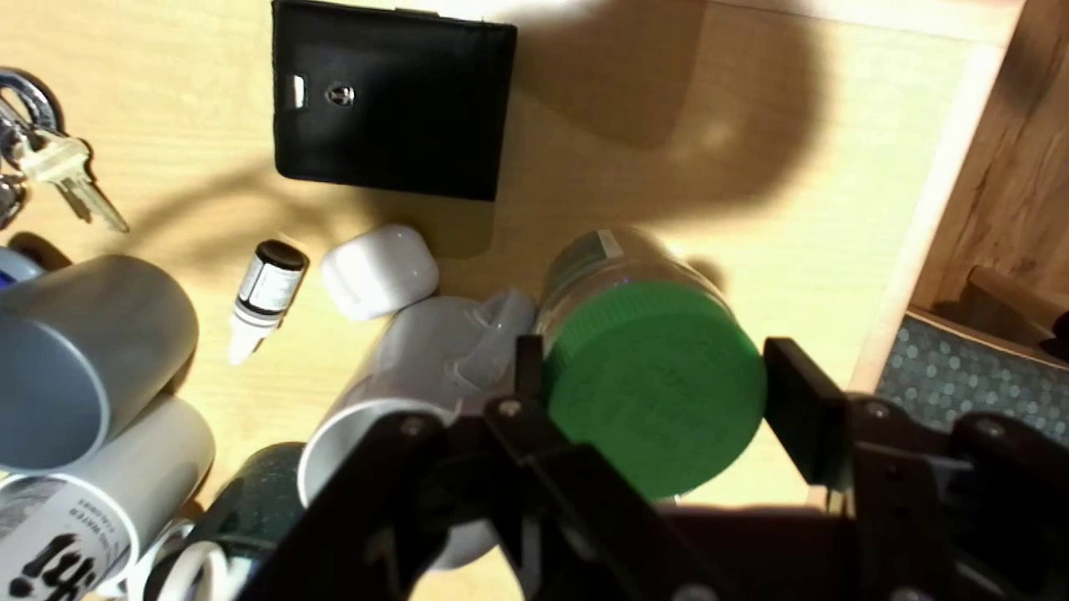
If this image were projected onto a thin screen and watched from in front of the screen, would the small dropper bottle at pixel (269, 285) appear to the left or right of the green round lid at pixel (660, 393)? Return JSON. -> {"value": "left"}
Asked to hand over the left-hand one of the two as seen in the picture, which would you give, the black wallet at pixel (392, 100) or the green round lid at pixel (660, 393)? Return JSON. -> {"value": "the black wallet"}
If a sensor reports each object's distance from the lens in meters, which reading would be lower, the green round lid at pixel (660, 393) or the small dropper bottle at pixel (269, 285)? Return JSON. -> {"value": "the green round lid"}
